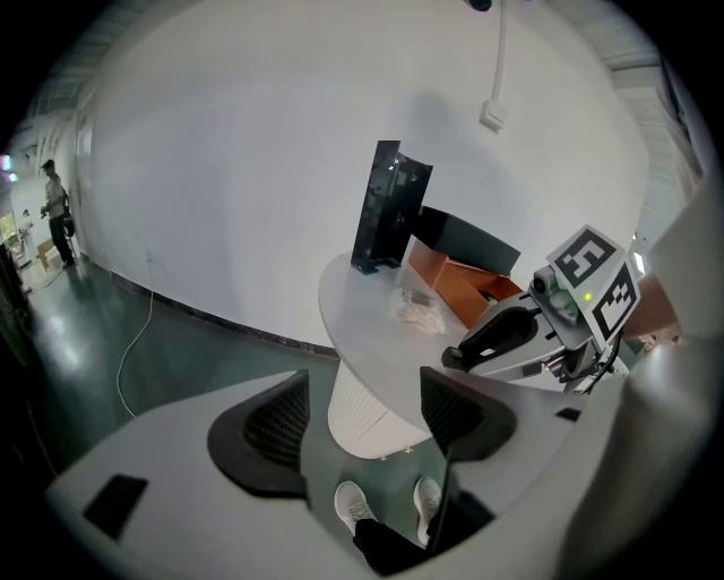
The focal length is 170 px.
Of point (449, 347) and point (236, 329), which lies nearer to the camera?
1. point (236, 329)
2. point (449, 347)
2
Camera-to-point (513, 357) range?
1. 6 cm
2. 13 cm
2
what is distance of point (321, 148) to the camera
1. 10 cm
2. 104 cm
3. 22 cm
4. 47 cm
4
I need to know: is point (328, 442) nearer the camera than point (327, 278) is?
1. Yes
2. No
2
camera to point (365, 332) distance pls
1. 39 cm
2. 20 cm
2
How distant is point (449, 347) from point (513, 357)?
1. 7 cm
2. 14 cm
1
